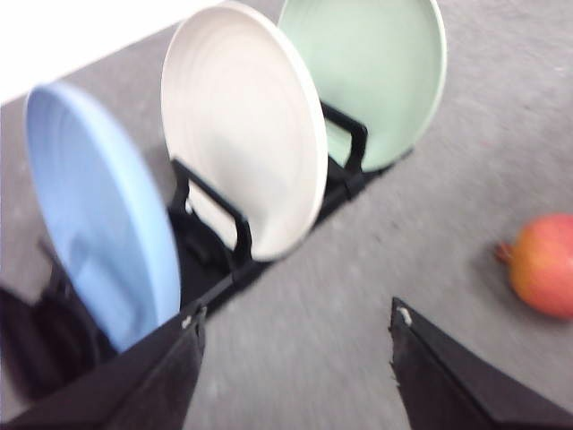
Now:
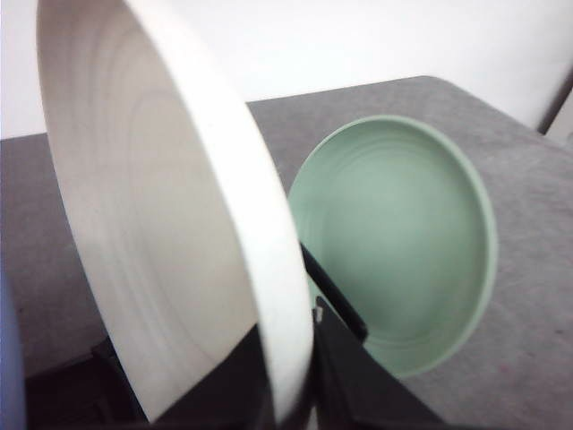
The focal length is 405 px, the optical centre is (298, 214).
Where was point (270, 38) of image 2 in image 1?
out of view
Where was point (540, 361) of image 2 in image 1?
[514, 131]
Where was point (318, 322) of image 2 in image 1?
on the gripper
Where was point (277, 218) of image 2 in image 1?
moved
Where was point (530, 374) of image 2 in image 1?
[507, 141]
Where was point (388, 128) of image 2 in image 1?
out of view
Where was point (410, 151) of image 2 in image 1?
out of view
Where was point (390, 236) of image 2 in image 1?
[367, 56]
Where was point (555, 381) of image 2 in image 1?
[529, 140]
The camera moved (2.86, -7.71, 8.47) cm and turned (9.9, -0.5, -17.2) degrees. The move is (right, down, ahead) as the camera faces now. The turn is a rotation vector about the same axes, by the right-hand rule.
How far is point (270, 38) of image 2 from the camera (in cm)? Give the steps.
In image 1: out of view, so can't triangulate
Estimated depth ≈ 65.2 cm
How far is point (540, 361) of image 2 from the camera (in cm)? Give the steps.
In image 1: (514, 131)
Lens distortion: small
Without the rotation = (514, 131) rotated by (-9.9, 0.5, 17.2) degrees = (522, 268)
Disparity in y = 268 - 361 = -93 px
Pixels from centre = 268 - 214 = 54 px
Depth = (focal length * move down - pixels from centre * move ahead) / disparity = (405 * (-7.71) - 54 * 8.47) / (-93) = (-3122.55 - 457.38) / (-93) = -3579.93 / (-93) = 38.5 cm
